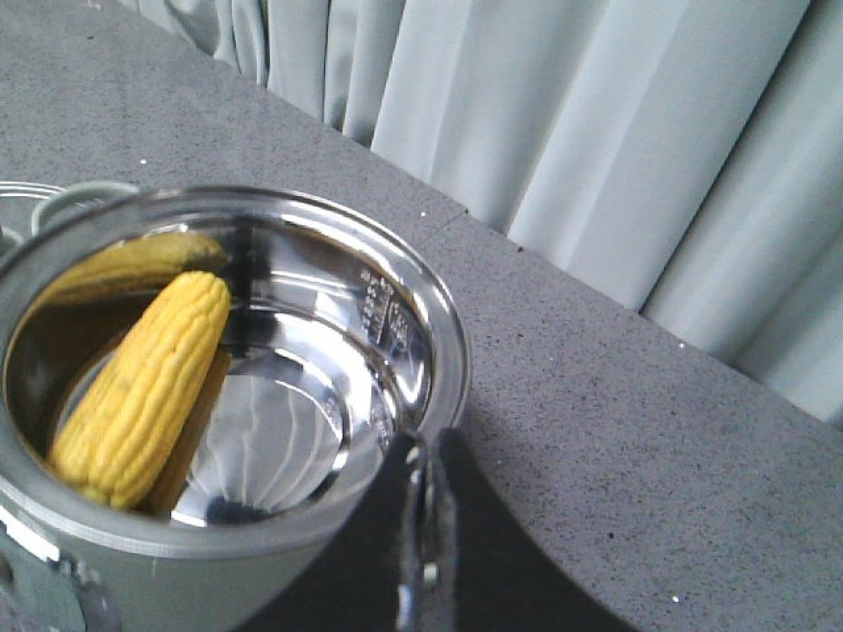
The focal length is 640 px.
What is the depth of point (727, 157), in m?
0.503
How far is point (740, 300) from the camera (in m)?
0.549
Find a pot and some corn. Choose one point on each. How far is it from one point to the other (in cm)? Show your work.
Pot: at (347, 345), depth ≈ 43.0 cm
Corn: at (109, 453), depth ≈ 29.6 cm
Offset across the image ≈ 9.9 cm
Depth offset = 43.0 - 29.6 = 13.4 cm
Total distance = √(offset across the image² + depth offset²) = √(9.9² + 13.4²) = 16.7 cm
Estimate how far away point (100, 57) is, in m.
0.749
